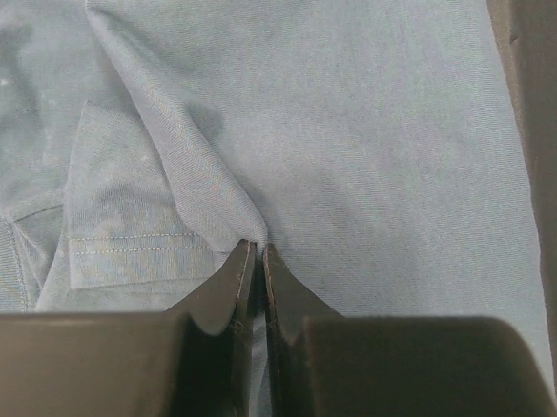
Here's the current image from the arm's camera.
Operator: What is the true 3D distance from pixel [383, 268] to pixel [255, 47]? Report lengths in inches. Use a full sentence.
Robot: In the real scene, pixel [383, 268] and pixel [255, 47] are separated by 4.5 in, point to point.
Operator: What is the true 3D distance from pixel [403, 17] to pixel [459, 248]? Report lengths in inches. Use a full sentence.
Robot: In the real scene, pixel [403, 17] and pixel [459, 248] are separated by 4.4 in, point to point.
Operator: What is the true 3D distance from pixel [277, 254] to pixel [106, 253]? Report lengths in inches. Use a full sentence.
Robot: In the real scene, pixel [277, 254] and pixel [106, 253] are separated by 3.2 in, point to point.
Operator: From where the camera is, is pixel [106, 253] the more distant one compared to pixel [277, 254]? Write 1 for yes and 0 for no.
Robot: 1
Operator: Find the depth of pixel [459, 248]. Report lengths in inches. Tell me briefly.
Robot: Judging by eye, pixel [459, 248] is 6.9 in from the camera.
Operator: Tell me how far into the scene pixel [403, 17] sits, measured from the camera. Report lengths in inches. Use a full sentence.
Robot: Seen from the camera, pixel [403, 17] lies at a depth of 7.0 in.
